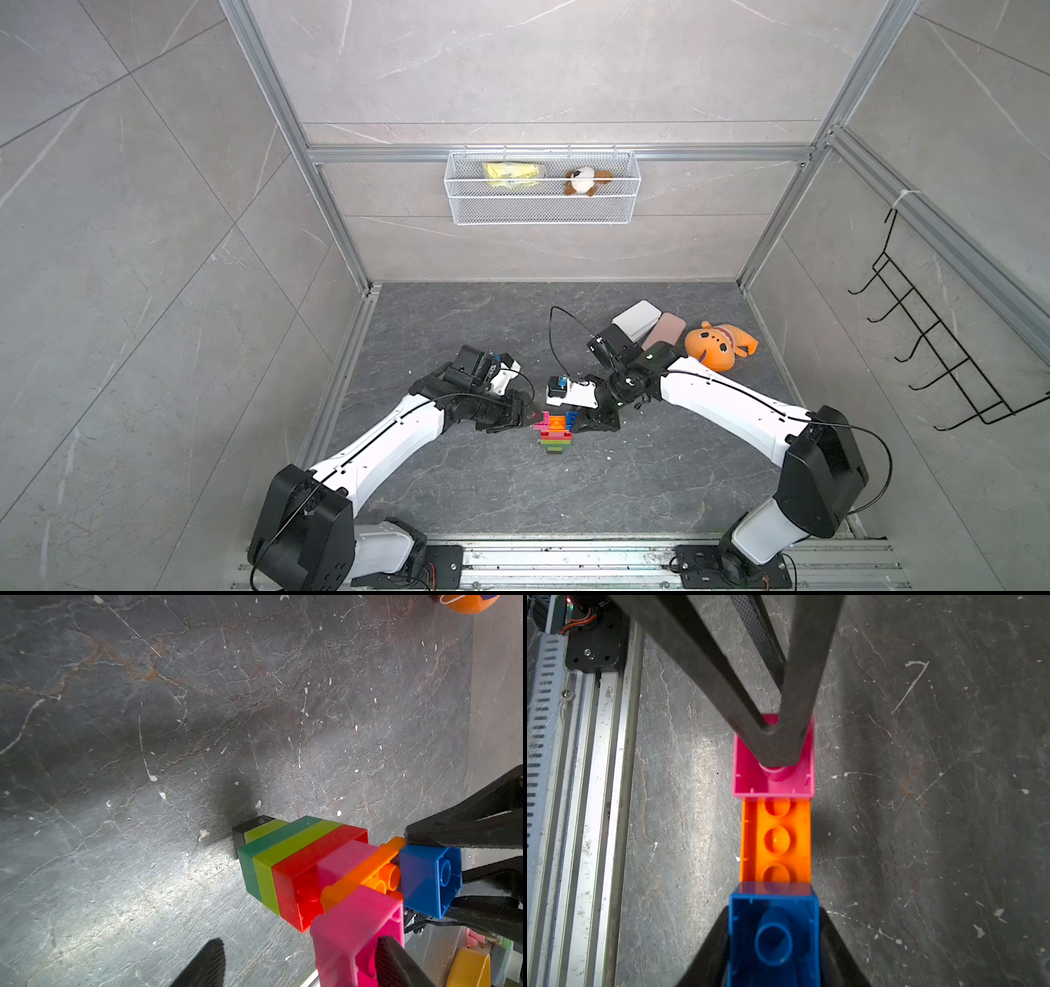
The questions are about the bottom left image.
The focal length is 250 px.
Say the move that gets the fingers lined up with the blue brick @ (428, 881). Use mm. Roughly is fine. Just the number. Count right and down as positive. [61, -6]
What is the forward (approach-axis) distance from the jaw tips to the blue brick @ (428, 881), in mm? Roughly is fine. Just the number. 32
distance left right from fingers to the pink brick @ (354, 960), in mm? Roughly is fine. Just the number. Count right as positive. 17
